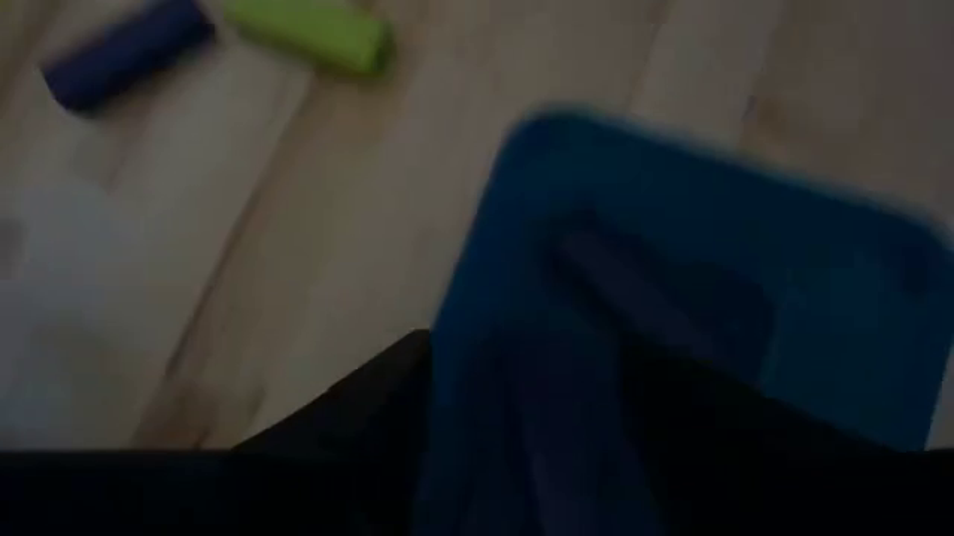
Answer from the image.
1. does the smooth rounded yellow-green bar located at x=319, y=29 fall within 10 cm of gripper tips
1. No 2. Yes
1.
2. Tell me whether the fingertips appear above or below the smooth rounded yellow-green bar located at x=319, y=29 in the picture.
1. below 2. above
1.
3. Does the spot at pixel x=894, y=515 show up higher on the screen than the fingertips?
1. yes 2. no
2.
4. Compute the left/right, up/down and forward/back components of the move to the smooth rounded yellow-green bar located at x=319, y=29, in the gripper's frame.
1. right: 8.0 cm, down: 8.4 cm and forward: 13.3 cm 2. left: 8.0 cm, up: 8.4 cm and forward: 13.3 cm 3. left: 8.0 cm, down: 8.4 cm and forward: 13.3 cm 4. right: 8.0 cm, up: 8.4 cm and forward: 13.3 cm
2.
